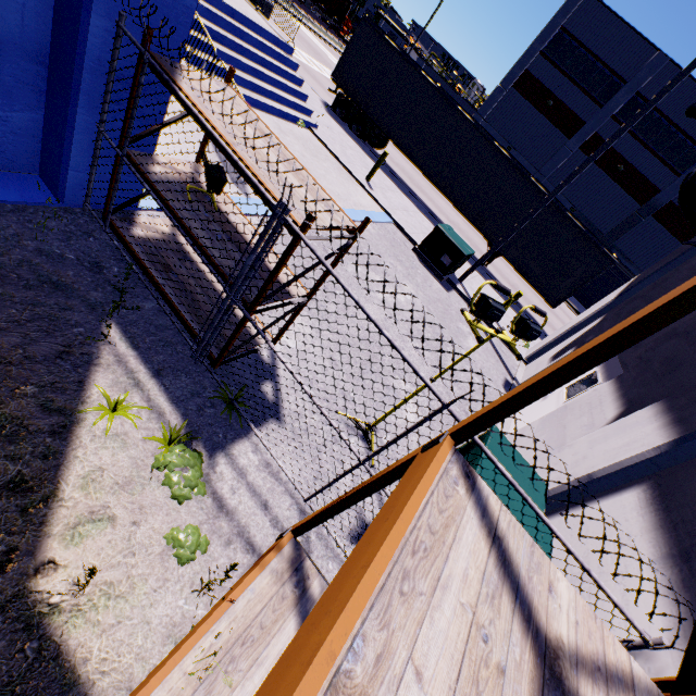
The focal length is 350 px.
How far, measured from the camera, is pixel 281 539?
127 inches

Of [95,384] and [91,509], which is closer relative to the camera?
[91,509]

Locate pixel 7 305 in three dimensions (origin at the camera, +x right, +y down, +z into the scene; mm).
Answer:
(-3182, -401, 3248)

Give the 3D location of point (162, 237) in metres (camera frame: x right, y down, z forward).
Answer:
(-2.60, -1.55, 4.88)

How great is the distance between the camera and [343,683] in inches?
41.3

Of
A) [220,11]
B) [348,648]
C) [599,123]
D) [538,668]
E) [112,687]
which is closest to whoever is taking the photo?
[348,648]

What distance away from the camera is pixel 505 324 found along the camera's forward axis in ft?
41.1

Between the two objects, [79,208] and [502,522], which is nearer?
[502,522]

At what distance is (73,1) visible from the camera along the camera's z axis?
10.3 feet

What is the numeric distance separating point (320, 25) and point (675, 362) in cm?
6806

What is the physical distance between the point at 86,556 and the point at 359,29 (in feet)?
69.0

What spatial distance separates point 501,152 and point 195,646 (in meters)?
17.3

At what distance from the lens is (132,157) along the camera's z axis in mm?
3953

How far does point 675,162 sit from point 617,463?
1395 inches

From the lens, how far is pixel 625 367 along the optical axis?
6.07m

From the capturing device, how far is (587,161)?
9703mm

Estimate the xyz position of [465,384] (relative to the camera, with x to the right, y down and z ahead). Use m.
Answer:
(2.71, 0.84, 8.00)

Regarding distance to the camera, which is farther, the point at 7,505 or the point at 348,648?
the point at 7,505

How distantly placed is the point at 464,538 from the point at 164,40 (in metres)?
5.21

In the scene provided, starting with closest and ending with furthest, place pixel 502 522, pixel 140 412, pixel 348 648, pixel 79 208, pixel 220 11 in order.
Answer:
pixel 348 648 → pixel 502 522 → pixel 140 412 → pixel 79 208 → pixel 220 11

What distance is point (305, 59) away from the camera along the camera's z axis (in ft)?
80.0

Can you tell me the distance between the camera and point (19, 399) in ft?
9.41

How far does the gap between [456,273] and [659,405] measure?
9349mm
